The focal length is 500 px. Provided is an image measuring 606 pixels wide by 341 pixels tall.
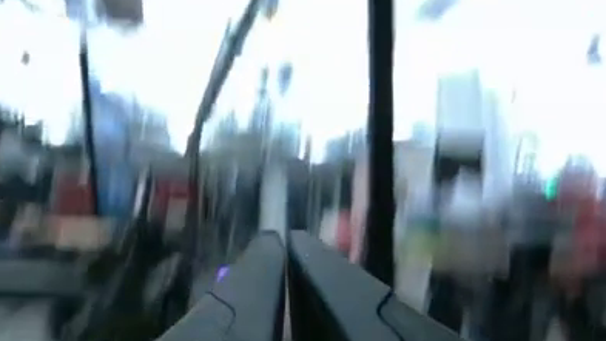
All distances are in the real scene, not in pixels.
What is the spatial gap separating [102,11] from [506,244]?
2.451m

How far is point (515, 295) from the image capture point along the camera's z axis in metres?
2.827

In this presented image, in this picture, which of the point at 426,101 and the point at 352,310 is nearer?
the point at 352,310

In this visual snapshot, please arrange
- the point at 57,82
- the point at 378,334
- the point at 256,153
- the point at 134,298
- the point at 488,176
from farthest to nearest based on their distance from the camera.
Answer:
the point at 256,153 → the point at 488,176 → the point at 57,82 → the point at 134,298 → the point at 378,334

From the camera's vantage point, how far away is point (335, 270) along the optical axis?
8.5 centimetres

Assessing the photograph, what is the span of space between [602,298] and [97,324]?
9.605 feet

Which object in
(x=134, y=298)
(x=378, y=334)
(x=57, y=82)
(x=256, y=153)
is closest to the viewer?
(x=378, y=334)

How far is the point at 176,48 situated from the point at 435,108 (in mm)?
1567

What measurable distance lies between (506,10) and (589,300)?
65.60 inches

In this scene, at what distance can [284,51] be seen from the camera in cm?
326.3

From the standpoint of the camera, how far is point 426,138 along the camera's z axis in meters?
3.046

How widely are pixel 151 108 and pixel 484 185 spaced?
6.421ft

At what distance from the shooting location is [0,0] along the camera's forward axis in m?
2.573

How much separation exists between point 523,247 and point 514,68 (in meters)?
1.037

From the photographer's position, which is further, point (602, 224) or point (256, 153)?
point (256, 153)

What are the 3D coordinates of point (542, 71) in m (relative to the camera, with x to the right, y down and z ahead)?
(1.368, -0.574, 3.067)

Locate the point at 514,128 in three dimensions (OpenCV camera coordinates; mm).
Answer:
(1205, -243, 3052)

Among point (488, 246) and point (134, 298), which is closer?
point (134, 298)

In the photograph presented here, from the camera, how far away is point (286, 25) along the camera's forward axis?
10.579ft

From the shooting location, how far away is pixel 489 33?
3.088 metres

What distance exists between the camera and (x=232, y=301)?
0.071 meters

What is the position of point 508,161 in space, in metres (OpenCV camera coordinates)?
(1.153, -0.055, 3.008)

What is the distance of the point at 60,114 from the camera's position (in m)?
2.729
